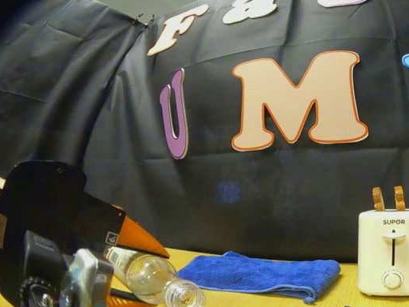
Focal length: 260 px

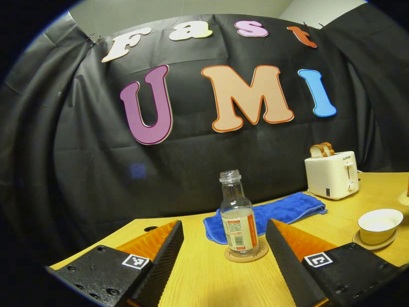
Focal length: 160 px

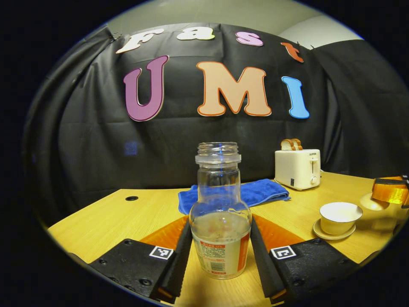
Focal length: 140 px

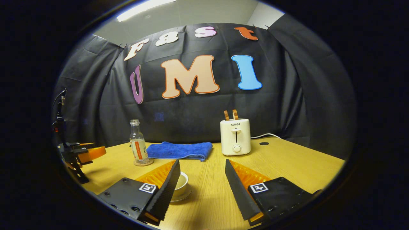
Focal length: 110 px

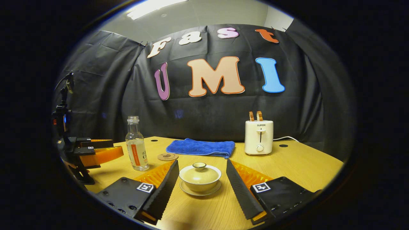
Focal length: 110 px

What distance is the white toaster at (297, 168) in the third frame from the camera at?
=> Judging by eye, the white toaster at (297, 168) in the third frame is 0.442 metres from the camera.
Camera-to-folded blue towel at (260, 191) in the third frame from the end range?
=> The z-distance from the camera to the folded blue towel at (260, 191) in the third frame from the end is 0.422 metres.
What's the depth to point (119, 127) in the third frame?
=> The distance from the camera to point (119, 127) in the third frame is 0.542 metres.
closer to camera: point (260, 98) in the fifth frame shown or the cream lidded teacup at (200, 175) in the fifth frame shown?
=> Between point (260, 98) in the fifth frame shown and the cream lidded teacup at (200, 175) in the fifth frame shown, the one more in the foreground is the cream lidded teacup at (200, 175) in the fifth frame shown.
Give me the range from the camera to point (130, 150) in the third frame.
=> The camera is separated from point (130, 150) in the third frame by 0.554 metres.
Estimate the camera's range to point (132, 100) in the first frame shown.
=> The distance from the camera to point (132, 100) in the first frame shown is 1.294 metres.
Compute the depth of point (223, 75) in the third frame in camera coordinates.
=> Measured from the camera, point (223, 75) in the third frame is 0.541 metres away.
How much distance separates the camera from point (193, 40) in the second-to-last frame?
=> The picture puts point (193, 40) in the second-to-last frame at a depth of 0.668 metres.
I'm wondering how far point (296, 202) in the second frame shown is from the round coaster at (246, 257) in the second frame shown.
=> Between the round coaster at (246, 257) in the second frame shown and point (296, 202) in the second frame shown, the distance is 0.269 metres.
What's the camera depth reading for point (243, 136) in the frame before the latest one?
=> Seen from the camera, point (243, 136) in the frame before the latest one lies at a depth of 0.392 metres.
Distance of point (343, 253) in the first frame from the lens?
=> Point (343, 253) in the first frame is at a depth of 0.555 metres.
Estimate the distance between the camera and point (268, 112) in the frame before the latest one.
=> The camera is separated from point (268, 112) in the frame before the latest one by 0.590 metres.
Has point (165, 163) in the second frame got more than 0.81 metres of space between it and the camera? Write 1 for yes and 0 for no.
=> 0
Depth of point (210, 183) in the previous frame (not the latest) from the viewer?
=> From the lens, point (210, 183) in the previous frame (not the latest) is about 0.224 metres away.
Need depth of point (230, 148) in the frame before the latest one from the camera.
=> The range from the camera to point (230, 148) in the frame before the latest one is 0.411 metres.
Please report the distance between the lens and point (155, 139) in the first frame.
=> In camera coordinates, point (155, 139) in the first frame has a depth of 1.069 metres.
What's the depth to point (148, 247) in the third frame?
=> The range from the camera to point (148, 247) in the third frame is 0.066 metres.
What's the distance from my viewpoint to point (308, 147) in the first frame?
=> The estimated depth of point (308, 147) in the first frame from the camera is 0.658 metres.
